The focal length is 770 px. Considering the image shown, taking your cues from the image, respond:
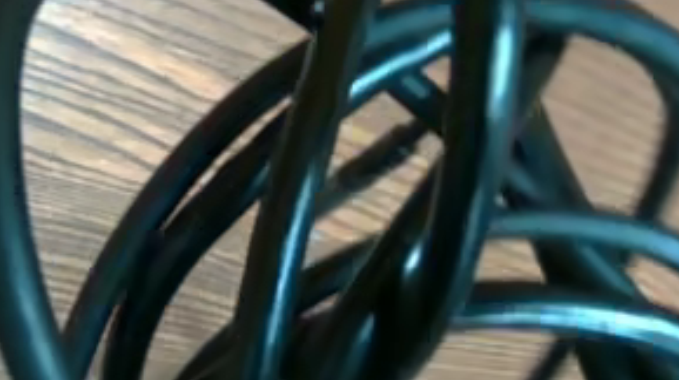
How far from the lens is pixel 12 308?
0.07 metres

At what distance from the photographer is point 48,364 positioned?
0.217 feet

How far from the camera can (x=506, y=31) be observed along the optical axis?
76mm

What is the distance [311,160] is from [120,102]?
8.26 inches

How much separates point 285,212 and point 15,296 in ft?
0.09

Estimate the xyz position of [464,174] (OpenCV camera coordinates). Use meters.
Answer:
(0.012, -0.001, 0.078)

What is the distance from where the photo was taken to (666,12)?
51.7 centimetres

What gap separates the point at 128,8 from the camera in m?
0.27

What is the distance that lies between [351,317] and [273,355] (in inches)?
0.45

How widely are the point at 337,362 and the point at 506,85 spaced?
0.113 feet

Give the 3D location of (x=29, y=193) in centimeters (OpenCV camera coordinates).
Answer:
(-10.8, 0.1, 25.6)

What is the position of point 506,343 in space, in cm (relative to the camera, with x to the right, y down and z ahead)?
(10.0, 9.4, 47.5)

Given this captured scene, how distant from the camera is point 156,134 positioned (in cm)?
28.7

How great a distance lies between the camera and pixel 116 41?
0.27 metres

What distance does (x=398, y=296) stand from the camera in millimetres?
86

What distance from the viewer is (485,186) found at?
3.09 inches
